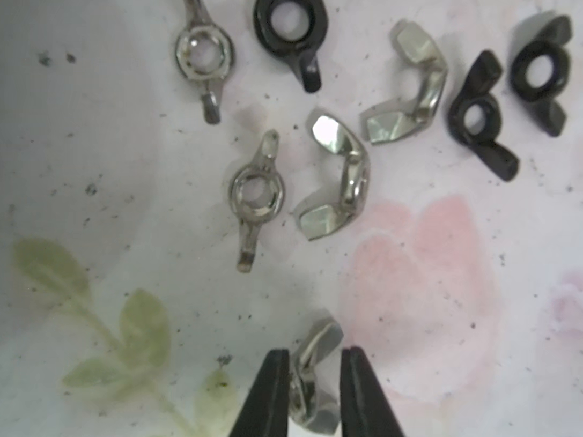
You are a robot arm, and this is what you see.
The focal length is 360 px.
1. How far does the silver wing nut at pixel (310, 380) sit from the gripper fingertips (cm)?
1.8 centimeters
